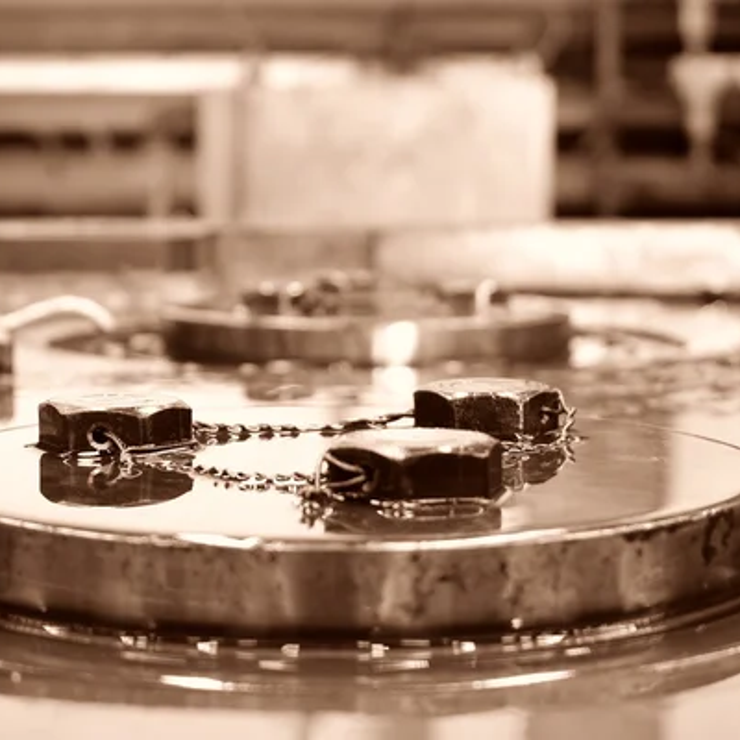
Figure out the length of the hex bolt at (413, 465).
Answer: I'd say 4.4 centimetres.
